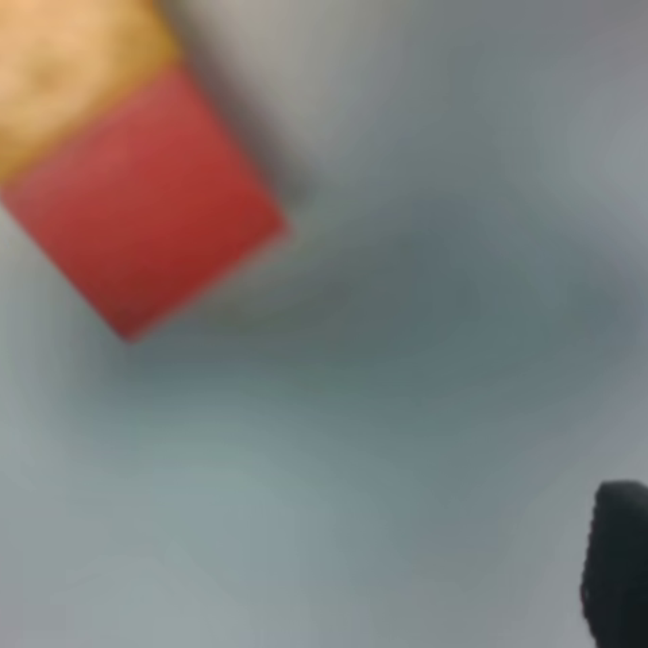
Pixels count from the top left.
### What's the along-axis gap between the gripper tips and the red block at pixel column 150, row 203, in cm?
5.7 centimeters

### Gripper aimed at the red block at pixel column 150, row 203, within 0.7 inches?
no

